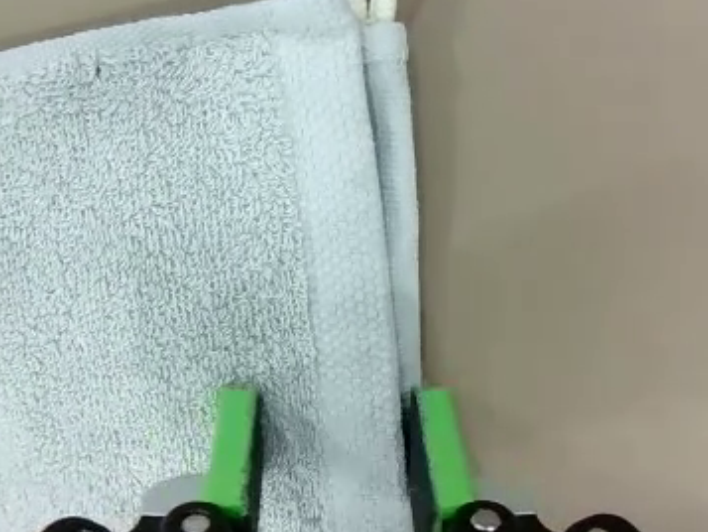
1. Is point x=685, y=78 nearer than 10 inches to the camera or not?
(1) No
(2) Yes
(2)
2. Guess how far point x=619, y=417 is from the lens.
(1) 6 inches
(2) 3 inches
(1)
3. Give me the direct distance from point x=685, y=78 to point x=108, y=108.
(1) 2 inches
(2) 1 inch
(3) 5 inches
(3)
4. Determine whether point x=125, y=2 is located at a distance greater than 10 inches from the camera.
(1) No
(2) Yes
(1)
